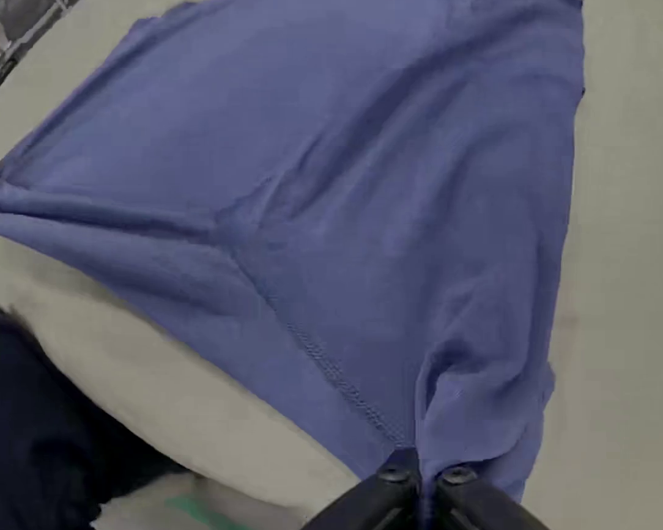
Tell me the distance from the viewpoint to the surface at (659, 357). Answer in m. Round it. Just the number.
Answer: 0.11
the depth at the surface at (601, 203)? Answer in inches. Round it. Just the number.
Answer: 6
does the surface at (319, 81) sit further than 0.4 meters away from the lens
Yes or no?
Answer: no
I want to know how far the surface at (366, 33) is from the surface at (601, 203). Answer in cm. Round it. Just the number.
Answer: 17
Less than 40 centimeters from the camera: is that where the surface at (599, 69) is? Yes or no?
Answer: yes
